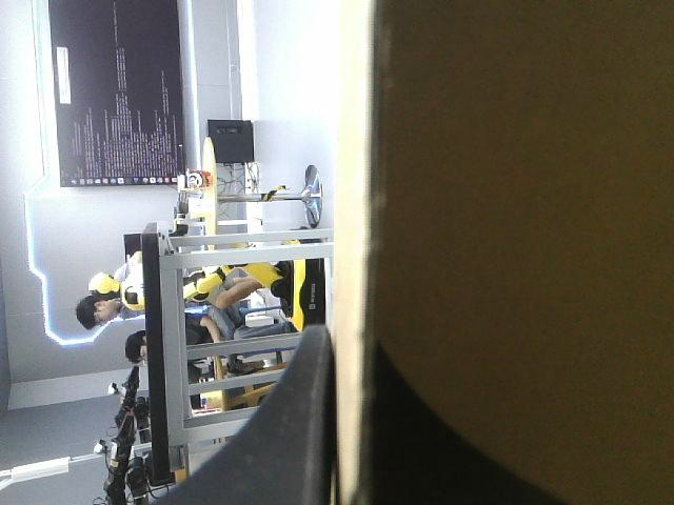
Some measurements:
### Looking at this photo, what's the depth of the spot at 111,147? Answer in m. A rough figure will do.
6.58 m.

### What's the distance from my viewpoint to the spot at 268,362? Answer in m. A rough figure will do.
5.83 m.

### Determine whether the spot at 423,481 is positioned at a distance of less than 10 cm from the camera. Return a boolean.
True

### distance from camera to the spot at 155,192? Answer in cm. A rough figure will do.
673 cm.

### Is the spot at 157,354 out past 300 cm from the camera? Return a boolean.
False

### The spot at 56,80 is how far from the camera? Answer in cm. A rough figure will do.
637 cm.

